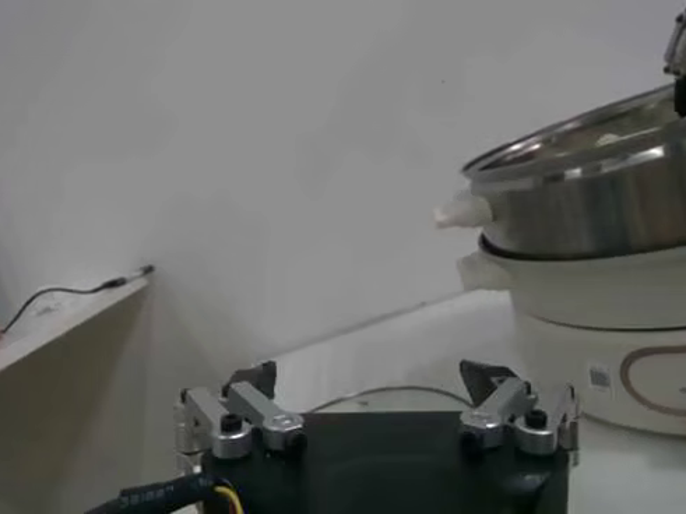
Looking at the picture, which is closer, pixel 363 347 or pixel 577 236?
pixel 577 236

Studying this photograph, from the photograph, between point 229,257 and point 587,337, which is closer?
point 587,337

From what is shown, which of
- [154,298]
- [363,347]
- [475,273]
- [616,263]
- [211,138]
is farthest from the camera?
[154,298]

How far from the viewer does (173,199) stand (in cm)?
75.7

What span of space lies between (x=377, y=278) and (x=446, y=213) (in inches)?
14.70

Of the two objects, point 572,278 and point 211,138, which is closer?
point 572,278

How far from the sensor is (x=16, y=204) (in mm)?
783

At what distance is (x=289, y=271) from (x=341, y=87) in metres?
0.302

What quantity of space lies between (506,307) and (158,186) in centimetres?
57.5

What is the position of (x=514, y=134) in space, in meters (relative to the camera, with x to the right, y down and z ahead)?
(0.260, -0.184, 0.692)

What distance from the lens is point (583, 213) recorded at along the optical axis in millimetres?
288

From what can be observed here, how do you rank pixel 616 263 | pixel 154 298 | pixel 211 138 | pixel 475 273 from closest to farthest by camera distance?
pixel 616 263 → pixel 475 273 → pixel 211 138 → pixel 154 298

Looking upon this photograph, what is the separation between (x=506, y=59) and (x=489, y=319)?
380mm

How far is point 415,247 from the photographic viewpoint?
0.740m

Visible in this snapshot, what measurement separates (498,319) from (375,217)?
0.811ft

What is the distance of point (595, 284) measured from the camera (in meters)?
0.300

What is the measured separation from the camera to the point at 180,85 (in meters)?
0.721

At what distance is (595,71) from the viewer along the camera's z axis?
663 mm

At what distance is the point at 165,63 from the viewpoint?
0.716 m

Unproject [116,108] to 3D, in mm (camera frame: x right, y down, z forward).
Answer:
(-364, -239, 736)

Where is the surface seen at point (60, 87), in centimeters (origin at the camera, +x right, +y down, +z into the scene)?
(-45.5, -27.3, 73.7)

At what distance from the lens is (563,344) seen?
0.344 m

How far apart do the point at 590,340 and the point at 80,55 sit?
0.810 meters
